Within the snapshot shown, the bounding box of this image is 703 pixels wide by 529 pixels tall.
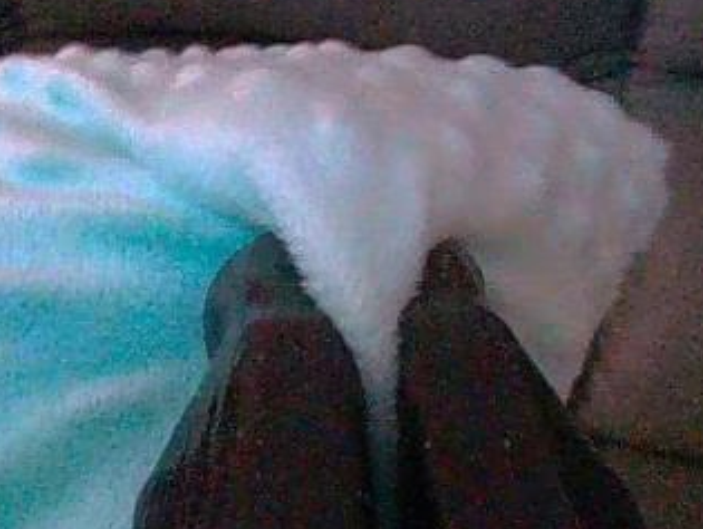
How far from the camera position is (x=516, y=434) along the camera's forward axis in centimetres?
6.9

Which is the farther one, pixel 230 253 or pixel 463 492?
pixel 230 253

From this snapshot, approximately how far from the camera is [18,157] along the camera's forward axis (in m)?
0.127

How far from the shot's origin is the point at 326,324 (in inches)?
3.00

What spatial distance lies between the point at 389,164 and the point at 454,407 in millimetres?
38

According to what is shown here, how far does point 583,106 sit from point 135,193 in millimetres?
92

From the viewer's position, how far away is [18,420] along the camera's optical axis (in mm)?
97

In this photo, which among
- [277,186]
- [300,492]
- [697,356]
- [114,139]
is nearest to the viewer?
[300,492]

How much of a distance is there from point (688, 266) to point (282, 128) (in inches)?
21.28

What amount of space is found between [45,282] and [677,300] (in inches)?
21.57

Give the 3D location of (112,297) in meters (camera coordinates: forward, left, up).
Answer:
(0.107, 0.029, -0.004)

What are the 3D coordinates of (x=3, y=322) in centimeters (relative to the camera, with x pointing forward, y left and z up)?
(10.5, 4.2, -0.7)

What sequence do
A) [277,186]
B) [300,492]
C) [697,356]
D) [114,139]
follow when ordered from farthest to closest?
[697,356] > [114,139] > [277,186] > [300,492]

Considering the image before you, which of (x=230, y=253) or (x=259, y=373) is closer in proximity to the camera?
(x=259, y=373)

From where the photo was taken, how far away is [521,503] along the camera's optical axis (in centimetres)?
6.4

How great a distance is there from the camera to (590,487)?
0.068 meters

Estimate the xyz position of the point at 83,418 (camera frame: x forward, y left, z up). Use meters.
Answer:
(0.100, 0.030, -0.017)

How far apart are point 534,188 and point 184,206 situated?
0.053 metres

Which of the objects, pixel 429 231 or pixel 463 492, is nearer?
pixel 463 492

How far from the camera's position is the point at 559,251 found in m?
0.138

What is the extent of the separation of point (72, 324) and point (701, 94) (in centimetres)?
57.7

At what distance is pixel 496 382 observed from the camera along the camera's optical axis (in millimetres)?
73

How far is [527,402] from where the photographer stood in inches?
2.83
